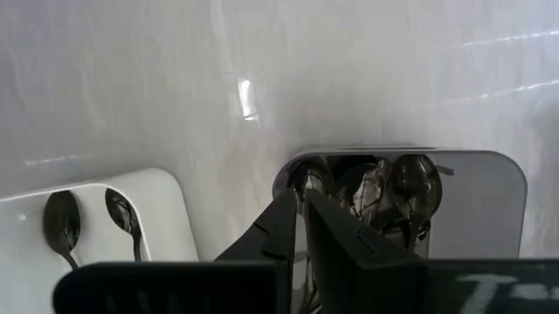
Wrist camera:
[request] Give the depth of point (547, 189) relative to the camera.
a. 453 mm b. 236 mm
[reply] b. 236 mm
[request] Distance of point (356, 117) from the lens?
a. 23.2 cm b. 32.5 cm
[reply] a. 23.2 cm
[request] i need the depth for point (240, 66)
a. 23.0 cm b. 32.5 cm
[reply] a. 23.0 cm
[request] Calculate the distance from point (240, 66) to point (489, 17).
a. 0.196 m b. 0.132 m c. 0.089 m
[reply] a. 0.196 m
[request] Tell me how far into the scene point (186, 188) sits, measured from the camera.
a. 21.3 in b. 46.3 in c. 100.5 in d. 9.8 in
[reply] d. 9.8 in
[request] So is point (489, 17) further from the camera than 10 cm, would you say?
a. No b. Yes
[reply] b. Yes
